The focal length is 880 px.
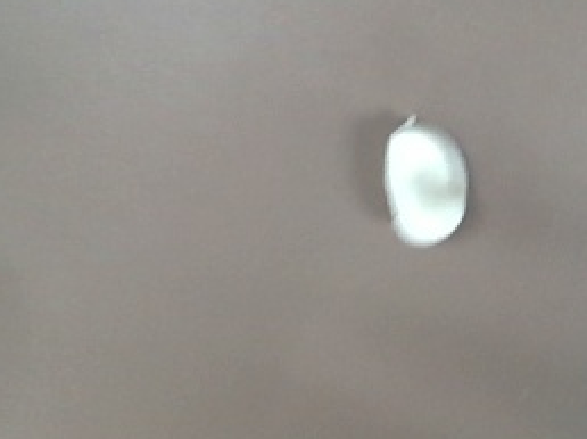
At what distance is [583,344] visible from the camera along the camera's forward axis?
1.654 ft

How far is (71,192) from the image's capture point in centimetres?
51.1

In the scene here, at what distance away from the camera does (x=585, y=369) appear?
50.7cm

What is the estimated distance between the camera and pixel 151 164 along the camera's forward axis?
0.505m

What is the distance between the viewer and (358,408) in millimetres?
522

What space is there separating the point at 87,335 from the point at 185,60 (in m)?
0.170

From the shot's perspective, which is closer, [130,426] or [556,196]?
[556,196]

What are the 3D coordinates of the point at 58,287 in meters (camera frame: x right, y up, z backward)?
(-0.135, -0.040, -0.522)

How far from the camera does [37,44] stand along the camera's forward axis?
49.8cm

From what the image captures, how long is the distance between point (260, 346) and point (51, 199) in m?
0.146

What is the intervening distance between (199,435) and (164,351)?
56mm

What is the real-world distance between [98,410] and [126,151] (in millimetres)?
156

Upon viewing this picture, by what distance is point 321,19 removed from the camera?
1.585 ft

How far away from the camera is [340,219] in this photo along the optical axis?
50.2 centimetres

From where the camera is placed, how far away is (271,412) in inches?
20.72

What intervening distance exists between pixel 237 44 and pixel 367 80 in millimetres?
74

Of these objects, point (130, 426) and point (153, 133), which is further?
point (130, 426)

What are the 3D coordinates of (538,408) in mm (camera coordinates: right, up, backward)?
(145, -112, -513)

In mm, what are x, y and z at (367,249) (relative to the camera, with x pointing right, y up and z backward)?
(43, -17, -504)

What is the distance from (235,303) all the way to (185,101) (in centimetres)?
11.9
